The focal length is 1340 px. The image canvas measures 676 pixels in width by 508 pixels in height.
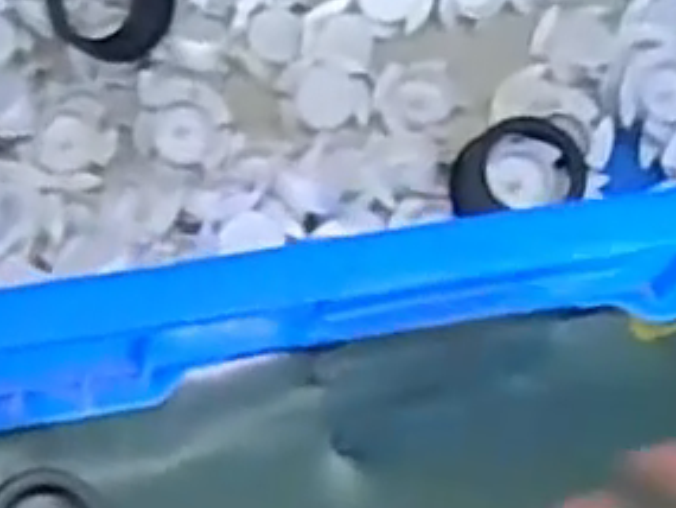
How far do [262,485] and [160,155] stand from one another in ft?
0.48

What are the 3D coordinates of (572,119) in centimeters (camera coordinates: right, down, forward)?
(9.8, -5.6, 59.1)

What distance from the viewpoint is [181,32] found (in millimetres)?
597

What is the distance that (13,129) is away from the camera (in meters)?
0.54

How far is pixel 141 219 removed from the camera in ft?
1.76

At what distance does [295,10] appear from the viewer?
609mm

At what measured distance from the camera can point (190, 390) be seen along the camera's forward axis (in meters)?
0.55

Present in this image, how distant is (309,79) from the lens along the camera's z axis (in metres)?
0.59

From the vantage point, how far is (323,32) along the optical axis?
603 millimetres

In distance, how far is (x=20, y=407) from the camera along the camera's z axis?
51.8cm

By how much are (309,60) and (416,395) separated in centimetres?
15.1

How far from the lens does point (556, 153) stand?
578 millimetres

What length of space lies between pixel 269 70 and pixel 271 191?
0.08m

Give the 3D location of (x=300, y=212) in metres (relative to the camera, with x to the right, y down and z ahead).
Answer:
(-0.015, -0.016, 0.530)

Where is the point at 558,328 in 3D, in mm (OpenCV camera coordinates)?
(92, 32, 590)

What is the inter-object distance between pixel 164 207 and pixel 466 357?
0.14 meters
